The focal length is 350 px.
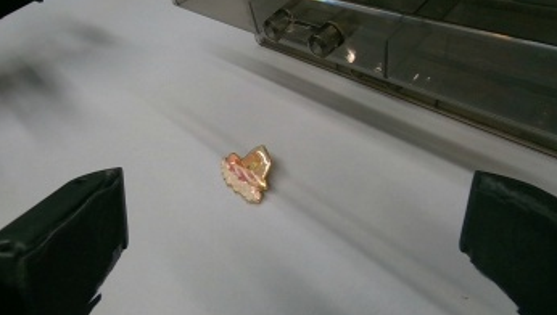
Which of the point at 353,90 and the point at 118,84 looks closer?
the point at 353,90

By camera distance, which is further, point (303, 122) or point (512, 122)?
point (303, 122)

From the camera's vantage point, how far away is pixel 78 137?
264 mm

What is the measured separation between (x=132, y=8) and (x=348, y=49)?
1.104 feet

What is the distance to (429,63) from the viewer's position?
120 mm

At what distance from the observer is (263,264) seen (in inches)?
6.89

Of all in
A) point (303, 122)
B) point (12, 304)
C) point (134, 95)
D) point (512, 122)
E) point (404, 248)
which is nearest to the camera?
point (12, 304)

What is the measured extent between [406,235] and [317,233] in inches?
1.66

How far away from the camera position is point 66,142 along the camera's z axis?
263mm

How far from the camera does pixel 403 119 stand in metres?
0.214

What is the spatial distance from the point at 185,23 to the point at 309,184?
0.231m

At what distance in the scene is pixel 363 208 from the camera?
0.184 metres

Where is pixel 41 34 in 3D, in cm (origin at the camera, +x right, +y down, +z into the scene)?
(-28.3, -14.7, 39.5)

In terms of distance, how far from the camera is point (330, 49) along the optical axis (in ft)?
0.439

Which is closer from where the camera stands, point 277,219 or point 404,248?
point 404,248

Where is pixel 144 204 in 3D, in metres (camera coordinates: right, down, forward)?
(-0.083, 0.029, 0.212)

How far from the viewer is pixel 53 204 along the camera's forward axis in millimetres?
62

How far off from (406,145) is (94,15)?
383mm

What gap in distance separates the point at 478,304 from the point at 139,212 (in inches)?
7.06

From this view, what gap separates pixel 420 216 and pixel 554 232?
10.8 centimetres

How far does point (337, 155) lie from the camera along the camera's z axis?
0.680ft

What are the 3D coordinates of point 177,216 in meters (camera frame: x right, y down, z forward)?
(-0.059, 0.035, 0.202)

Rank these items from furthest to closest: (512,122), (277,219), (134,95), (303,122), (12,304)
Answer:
(134,95) → (303,122) → (277,219) → (512,122) → (12,304)
